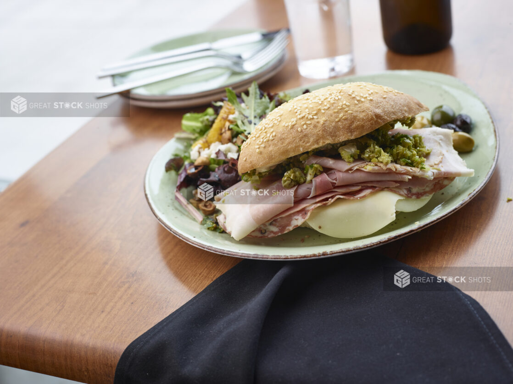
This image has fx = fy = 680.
What's farther from the viewpoint: the fork near (212,63) or the sandwich?
The fork
What is the depth value of the green ceramic plate near (314,239)?
Around 495 mm
Work out how far the knife near (194,49) is from the camera's viewpoint.
Around 757 mm
Estimate the distance between the camera and the top bun near (324,121).
Around 493 mm
How far back from the lens is pixel (319,65)?
Around 747 mm
distance from the fork near (212,63) to the top bun near (324,121)?
Around 285 mm
Is distance camera to pixel (207,326) smaller than 300 mm?
No
